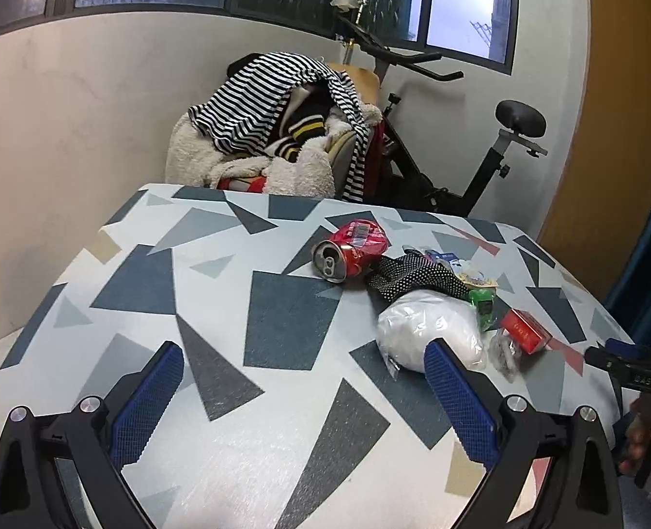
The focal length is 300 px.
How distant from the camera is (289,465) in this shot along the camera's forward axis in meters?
0.185

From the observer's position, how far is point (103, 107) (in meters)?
0.633

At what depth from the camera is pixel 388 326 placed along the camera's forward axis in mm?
265

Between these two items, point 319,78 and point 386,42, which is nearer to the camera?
point 319,78

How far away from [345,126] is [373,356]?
633mm

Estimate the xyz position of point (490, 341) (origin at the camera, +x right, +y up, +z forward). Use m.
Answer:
(0.209, -0.097, 0.324)

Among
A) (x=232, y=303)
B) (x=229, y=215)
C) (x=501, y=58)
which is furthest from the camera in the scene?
(x=501, y=58)

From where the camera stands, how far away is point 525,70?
86.5cm

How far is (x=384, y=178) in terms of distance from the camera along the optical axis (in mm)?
1207

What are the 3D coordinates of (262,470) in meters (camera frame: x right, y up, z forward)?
(-0.043, -0.152, 0.178)

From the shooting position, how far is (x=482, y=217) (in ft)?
4.130

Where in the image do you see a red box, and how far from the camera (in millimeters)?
(525, 332), 277 millimeters

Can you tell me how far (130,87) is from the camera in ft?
2.202

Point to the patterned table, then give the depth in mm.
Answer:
(217,303), 313 mm

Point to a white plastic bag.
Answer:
(430,334)

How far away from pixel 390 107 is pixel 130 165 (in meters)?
1.032

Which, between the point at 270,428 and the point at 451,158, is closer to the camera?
the point at 270,428

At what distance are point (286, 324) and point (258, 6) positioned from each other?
1.465 m

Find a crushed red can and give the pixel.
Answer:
(348, 254)

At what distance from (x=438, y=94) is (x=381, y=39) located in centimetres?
56.1

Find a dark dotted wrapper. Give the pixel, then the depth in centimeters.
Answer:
(410, 276), 29.9 centimeters

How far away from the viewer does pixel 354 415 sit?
231 mm
